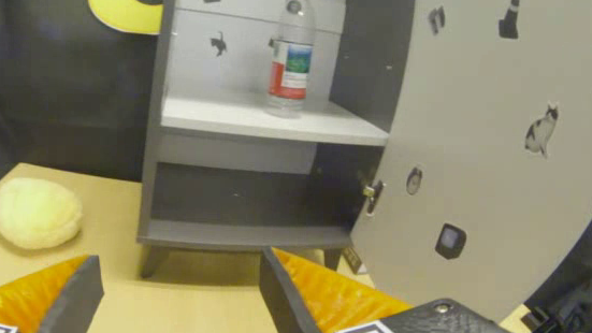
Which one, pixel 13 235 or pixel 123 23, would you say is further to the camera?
pixel 123 23

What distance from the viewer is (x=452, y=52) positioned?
39.8cm

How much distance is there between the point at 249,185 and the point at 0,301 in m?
0.636

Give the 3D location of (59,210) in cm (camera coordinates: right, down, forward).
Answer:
(-40.4, 11.1, 50.4)

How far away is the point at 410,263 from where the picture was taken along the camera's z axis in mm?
440

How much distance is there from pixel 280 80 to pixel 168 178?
32.4cm

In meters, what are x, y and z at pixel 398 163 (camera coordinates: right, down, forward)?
(0.157, 0.002, 0.511)

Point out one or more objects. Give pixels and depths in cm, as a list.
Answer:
- cabinet (187,20): 60.4 cm
- bottle (290,53): 49.1 cm

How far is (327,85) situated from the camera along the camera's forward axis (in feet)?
2.519

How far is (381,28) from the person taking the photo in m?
0.565

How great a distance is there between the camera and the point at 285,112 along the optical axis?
0.538 meters

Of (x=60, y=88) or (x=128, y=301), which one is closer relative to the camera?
(x=128, y=301)

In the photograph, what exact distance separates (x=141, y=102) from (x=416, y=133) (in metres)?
0.631

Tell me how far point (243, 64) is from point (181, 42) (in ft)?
0.470

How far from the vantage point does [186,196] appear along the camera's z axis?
0.617 m

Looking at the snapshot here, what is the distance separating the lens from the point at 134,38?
2.252ft

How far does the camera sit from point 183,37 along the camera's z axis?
61.7cm
